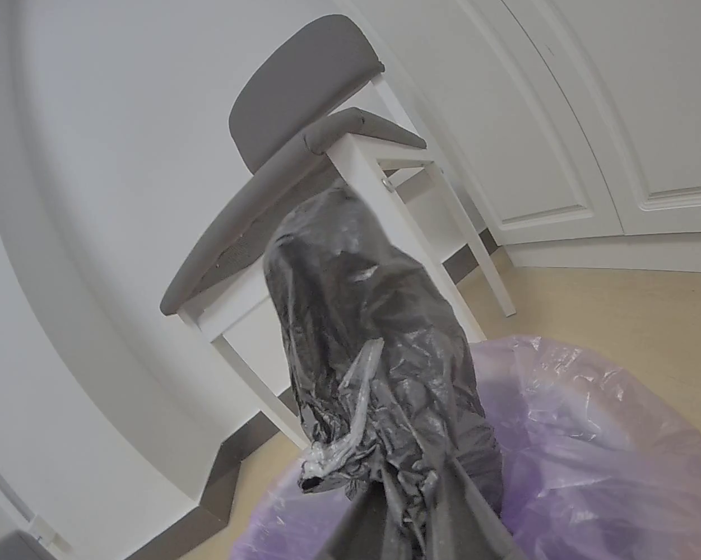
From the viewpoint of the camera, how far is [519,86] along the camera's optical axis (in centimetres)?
41.0

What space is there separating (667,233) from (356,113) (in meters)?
0.510

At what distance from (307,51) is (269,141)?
0.207 metres

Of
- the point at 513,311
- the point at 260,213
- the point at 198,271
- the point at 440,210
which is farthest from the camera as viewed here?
the point at 440,210

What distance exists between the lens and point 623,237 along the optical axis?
0.392 meters

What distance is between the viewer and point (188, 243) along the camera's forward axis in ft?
2.687

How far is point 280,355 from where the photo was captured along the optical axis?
0.871 m

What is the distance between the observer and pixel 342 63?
0.502 m

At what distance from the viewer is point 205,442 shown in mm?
776

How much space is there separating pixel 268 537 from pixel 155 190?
0.944 metres

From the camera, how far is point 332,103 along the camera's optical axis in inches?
21.52

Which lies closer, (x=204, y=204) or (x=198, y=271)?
(x=198, y=271)

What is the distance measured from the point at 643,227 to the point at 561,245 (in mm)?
223

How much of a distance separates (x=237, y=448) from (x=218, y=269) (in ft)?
2.508

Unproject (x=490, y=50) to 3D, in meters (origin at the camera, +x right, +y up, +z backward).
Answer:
(0.229, 0.426, -0.409)

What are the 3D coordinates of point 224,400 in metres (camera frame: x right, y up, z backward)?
(-0.398, -0.355, -0.832)

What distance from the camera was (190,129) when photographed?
80.8cm

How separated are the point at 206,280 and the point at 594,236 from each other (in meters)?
0.669

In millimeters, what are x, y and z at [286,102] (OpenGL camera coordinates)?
(-147, 374, -576)

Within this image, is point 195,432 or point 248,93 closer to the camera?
point 248,93

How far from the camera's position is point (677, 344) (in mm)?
227

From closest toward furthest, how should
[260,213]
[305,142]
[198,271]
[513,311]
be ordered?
[305,142] < [260,213] < [198,271] < [513,311]

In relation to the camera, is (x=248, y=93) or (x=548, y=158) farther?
(x=248, y=93)
